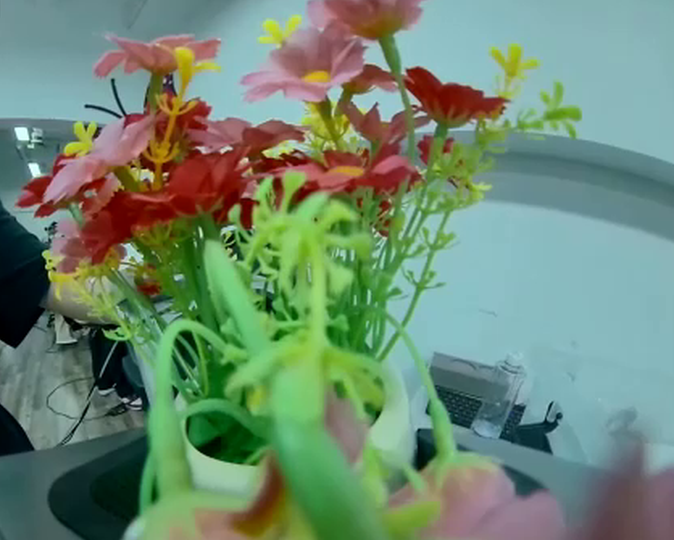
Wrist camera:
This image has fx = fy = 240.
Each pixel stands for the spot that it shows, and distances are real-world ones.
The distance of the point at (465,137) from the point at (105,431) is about 2.253 meters.
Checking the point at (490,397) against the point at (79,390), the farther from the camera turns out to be the point at (79,390).
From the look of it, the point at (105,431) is 0.879 meters from the camera.
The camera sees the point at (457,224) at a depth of 0.798 meters.
